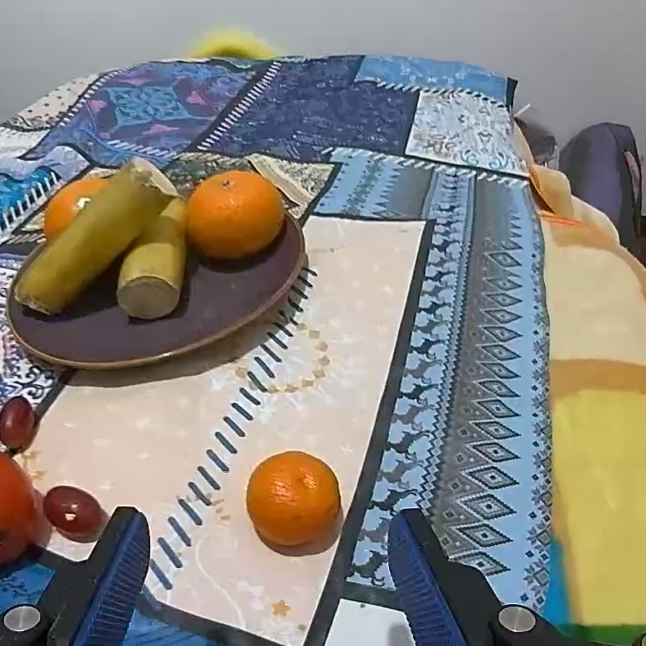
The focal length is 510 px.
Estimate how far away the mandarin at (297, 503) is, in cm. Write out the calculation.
Physical span ≈ 3.7 cm
Opposite edges: (245, 503), (341, 503)
Apparent span = 341 - 245 = 96 px
Depth = focal length × physical span / apparent span = 510 × 3.7 / 96 = 19.7 cm
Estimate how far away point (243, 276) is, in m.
0.306
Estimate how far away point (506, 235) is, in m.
0.314
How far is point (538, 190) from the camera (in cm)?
40.0
